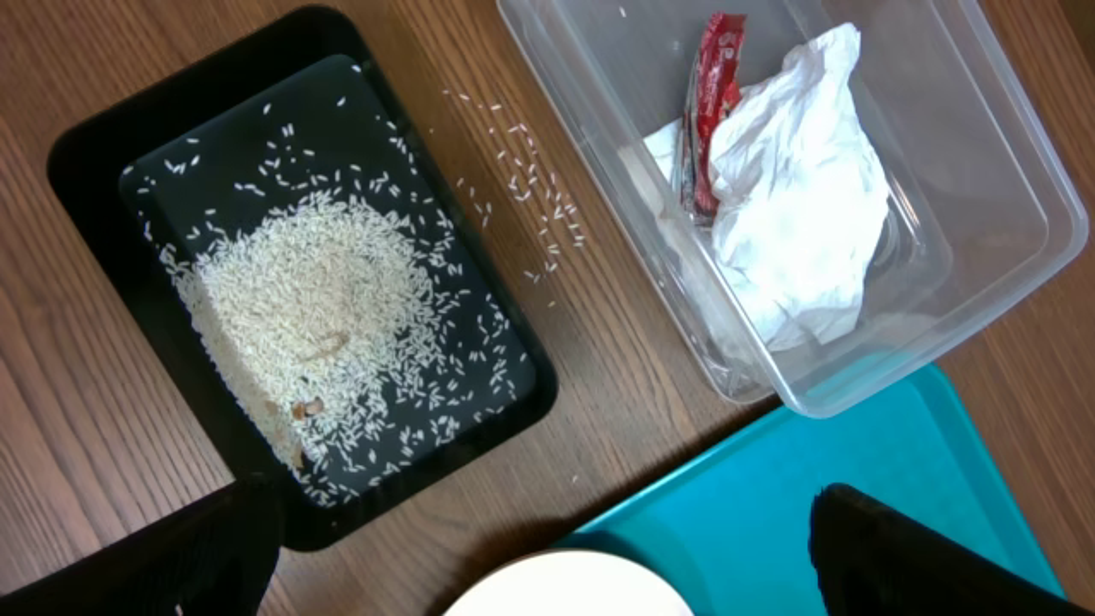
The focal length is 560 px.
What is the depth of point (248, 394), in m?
0.340
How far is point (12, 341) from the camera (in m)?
0.326
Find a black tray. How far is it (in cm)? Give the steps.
Position in the image: (189, 108)
Edges: (182, 71), (428, 485)
Size in pixels = √((428 - 182)² + (485 - 71)²) = 482 px
Physical size ≈ 28.7 cm
Distance = focal length × physical size / size in pixels = 560 × 28.7 / 482 = 33.3 cm
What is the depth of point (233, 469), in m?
0.323
